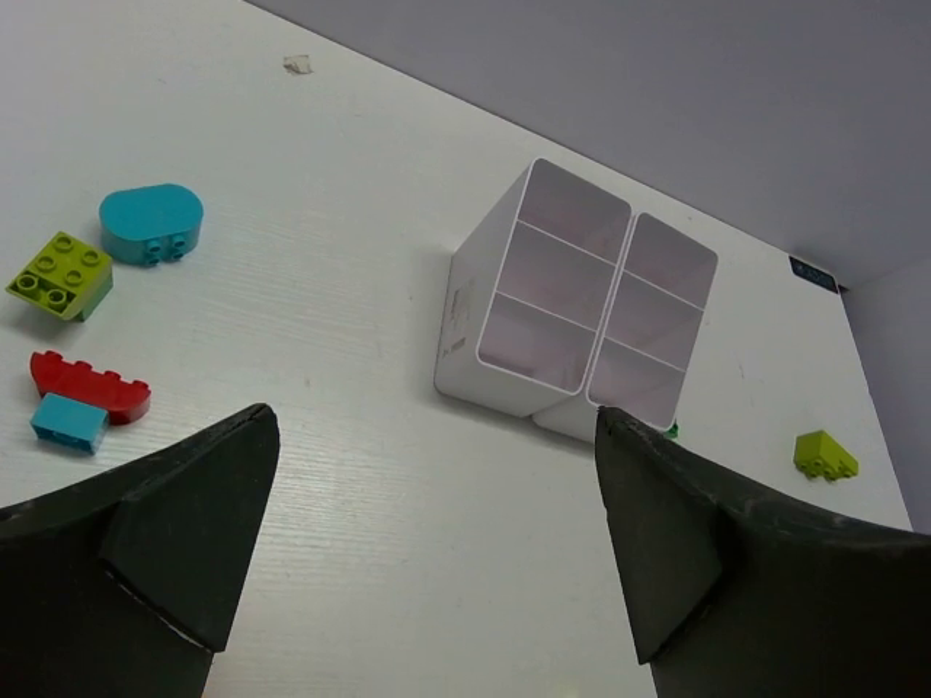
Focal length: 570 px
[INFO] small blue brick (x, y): x=69, y=422
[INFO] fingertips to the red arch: 27cm.
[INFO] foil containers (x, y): Not in frame.
